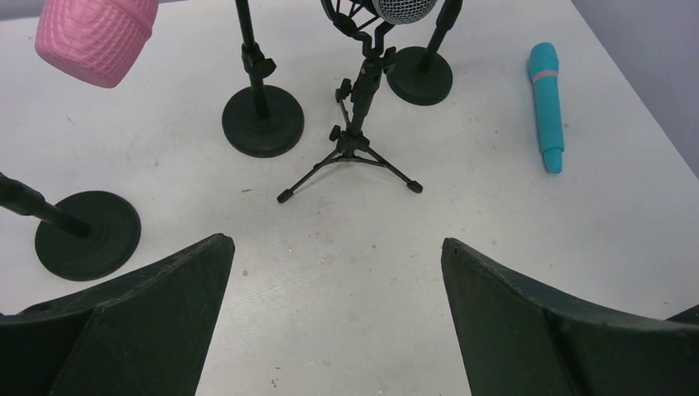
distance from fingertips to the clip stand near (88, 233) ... 400 millimeters.
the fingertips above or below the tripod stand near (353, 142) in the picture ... Below.
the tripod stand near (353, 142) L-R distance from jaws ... 9 millimeters to the right.
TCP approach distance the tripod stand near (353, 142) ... 264 millimeters.
